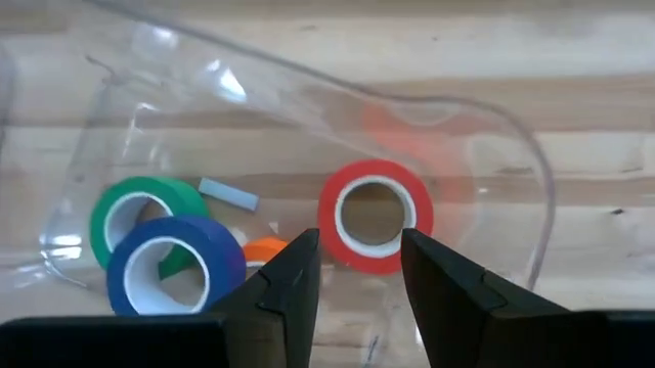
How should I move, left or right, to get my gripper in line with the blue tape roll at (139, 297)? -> Left.
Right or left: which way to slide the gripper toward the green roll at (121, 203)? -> For the green roll at (121, 203), it's left.
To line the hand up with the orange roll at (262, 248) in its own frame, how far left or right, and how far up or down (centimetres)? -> You'd move 5.3 centimetres left and 4.9 centimetres down.
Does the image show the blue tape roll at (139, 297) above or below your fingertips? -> In the image, the blue tape roll at (139, 297) is below the fingertips.
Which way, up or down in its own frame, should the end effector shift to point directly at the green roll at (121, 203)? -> Move the gripper down.
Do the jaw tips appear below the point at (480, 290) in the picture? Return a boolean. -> False.
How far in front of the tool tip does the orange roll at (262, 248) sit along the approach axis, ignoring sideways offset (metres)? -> Estimated 0.074 metres.
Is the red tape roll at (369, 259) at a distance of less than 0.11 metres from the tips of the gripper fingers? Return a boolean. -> true
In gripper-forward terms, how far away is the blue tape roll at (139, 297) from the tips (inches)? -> It's 1.5 inches.
